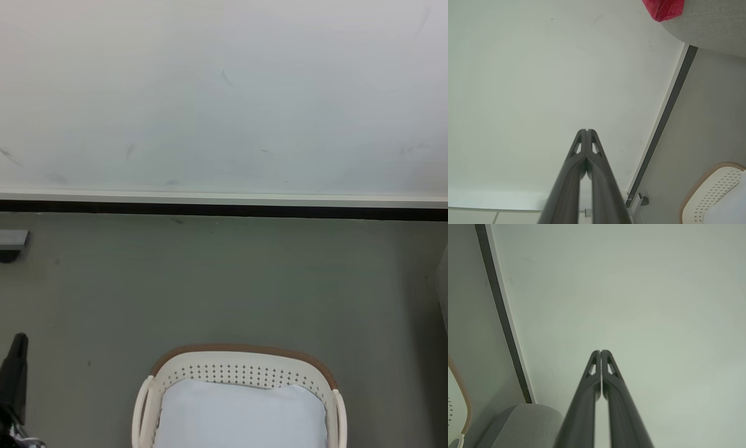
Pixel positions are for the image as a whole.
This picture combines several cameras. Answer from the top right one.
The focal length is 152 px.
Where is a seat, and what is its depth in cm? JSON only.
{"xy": [732, 28], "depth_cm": 18.5}
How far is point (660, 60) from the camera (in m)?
0.632
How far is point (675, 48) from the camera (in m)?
0.608
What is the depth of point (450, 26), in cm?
51.8
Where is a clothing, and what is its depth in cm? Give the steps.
Position in the image: (663, 10)
Endpoints: (648, 11), (682, 11)
Apparent size = 682 - 648 = 34 px
Real size: about 5.9 cm
Distance from the camera = focal length * real size / apparent size = 152 * 5.9 / 34 = 26.4 cm
